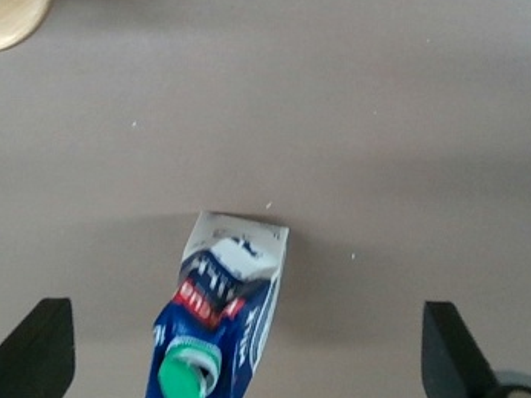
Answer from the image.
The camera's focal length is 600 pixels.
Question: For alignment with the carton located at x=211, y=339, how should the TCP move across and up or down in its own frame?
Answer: Move 1.2 in left and 2.9 in down.

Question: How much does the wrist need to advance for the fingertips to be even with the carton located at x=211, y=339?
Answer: Around 5.9 in forward.

